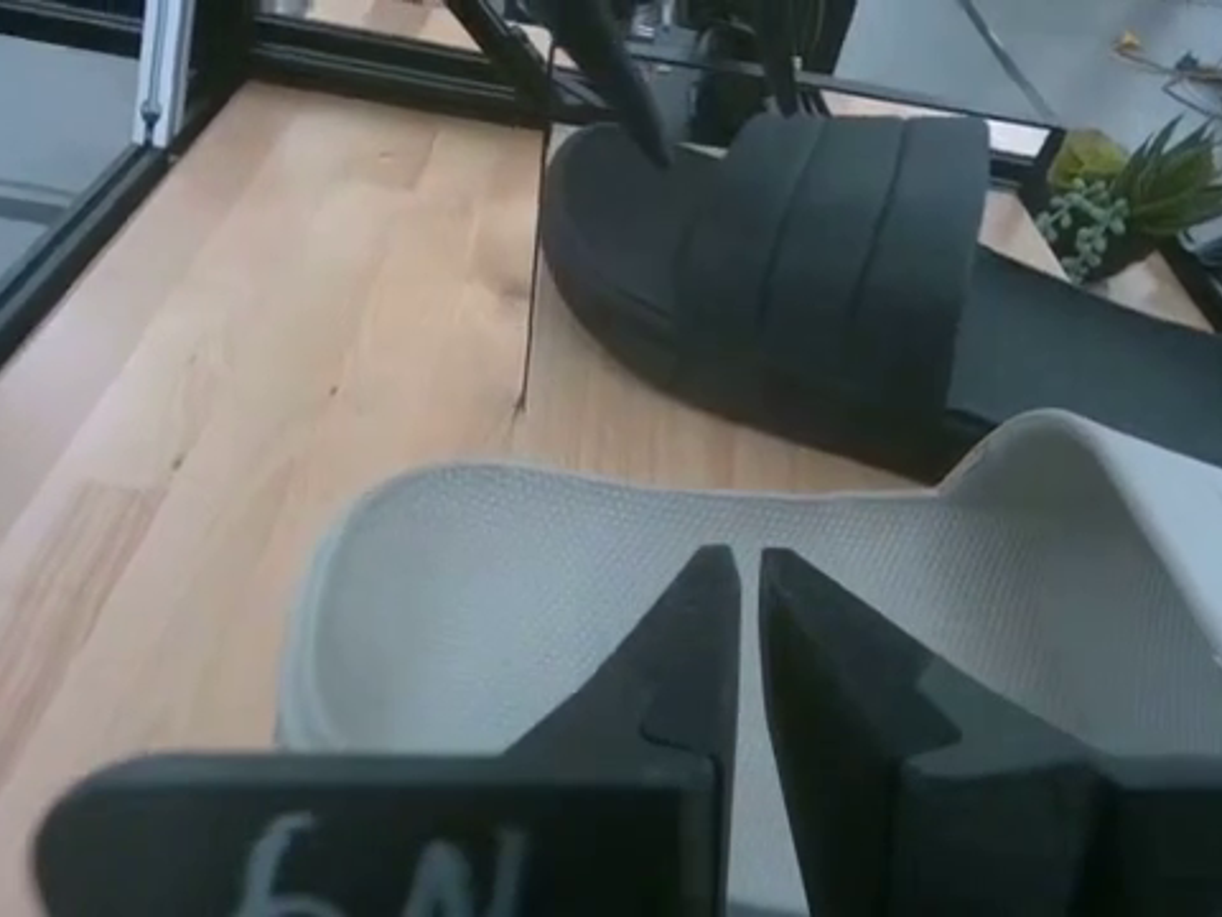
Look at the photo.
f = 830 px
[request] What does the strap @ 826,253 measure across?
[reply] 3 inches
[request] What is the Euclidean distance between the light grey slide @ 1024,576 and the black slide @ 775,271?
[reply] 4 inches
[request] Depth reading at the light grey slide @ 1024,576?
[reply] 6 inches
